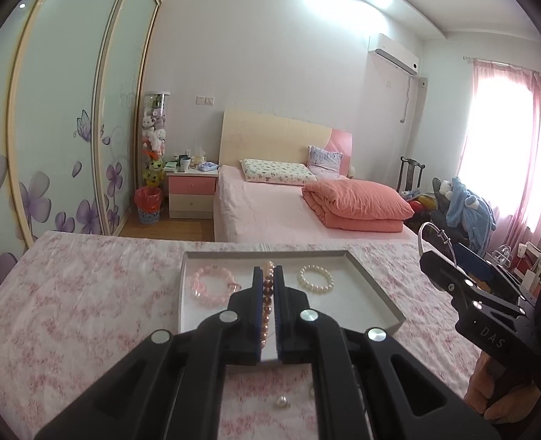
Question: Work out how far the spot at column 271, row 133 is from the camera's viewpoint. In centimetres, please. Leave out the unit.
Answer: 211.8

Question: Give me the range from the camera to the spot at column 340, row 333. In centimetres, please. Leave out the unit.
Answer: 6.6

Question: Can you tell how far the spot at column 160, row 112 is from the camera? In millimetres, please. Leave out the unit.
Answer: 1626

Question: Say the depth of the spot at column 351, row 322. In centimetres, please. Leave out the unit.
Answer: 30.7

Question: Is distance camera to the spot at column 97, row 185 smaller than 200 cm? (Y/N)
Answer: Y.

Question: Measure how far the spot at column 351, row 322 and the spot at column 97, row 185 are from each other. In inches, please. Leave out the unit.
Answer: 63.0

